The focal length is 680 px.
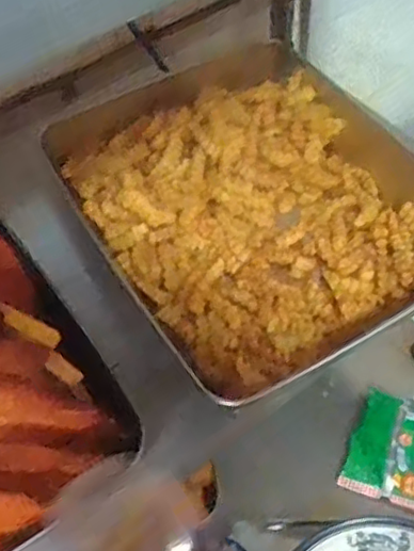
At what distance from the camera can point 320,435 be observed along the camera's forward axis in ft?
2.472

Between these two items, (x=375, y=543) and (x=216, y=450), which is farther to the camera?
(x=216, y=450)

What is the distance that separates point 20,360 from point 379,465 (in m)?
0.408

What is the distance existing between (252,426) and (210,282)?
0.893 ft

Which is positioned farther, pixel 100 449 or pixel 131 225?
pixel 131 225

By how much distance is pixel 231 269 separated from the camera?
521 mm

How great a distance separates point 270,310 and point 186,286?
0.214 feet

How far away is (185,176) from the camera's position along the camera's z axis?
0.542 m

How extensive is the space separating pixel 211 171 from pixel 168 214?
0.062 meters

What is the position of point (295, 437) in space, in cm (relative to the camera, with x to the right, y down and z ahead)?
(9.8, 18.0, 74.1)

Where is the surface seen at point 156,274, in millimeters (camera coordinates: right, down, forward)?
(-37, -1, 509)

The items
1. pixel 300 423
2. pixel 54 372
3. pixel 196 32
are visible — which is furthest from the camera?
pixel 300 423

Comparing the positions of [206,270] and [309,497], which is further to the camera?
[309,497]

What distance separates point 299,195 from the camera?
0.567 meters

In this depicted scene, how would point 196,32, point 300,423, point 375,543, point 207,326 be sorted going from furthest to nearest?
point 300,423 → point 196,32 → point 375,543 → point 207,326

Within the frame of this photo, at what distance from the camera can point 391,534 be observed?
581 mm

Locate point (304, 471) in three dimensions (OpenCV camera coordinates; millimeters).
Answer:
(108, 216, 734)

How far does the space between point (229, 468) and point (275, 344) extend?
271 millimetres

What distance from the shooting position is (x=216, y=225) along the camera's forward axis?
21.14 inches

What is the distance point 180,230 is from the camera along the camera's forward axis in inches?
20.53

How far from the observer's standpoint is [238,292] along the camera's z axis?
1.646ft

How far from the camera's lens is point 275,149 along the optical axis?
56.0 centimetres

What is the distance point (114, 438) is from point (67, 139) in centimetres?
30.3
